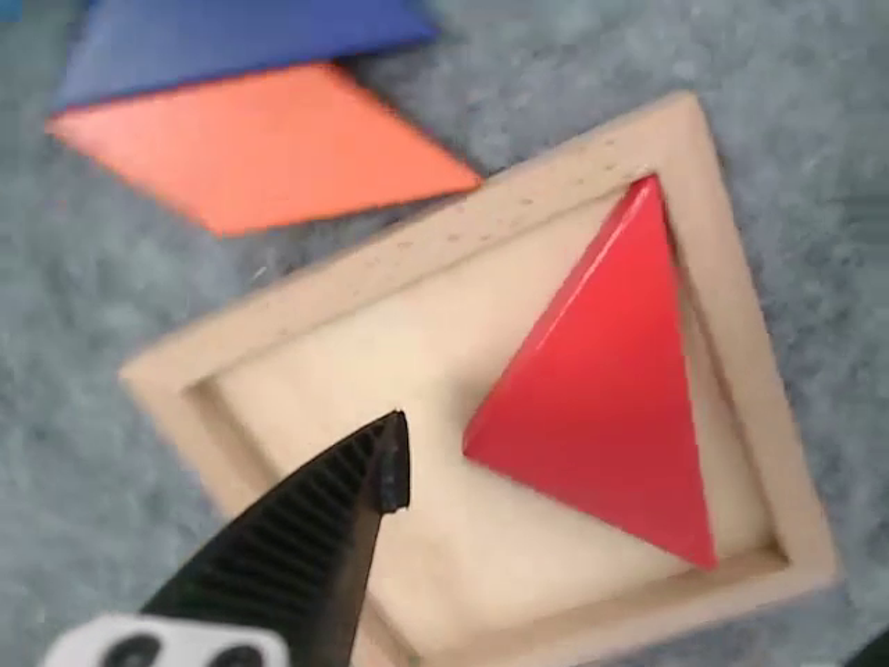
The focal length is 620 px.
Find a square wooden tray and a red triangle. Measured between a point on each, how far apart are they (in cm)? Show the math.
Square wooden tray: pixel (417, 250), depth ≈ 12.0 cm
Red triangle: pixel (604, 389), depth ≈ 13.3 cm
Offset across the image ≈ 4.8 cm
Depth offset = 13.3 - 12.0 = 1.3 cm
Total distance = sqrt(offset across the image^2 + depth offset^2) = sqrt(4.8^2 + 1.3^2) = 5.0 cm
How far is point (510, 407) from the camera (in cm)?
13.4
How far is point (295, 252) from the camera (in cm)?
13.1
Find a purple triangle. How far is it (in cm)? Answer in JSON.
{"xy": [236, 35], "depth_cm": 10.6}
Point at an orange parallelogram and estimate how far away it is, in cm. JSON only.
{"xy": [264, 146], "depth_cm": 11.2}
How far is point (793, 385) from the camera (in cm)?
14.2
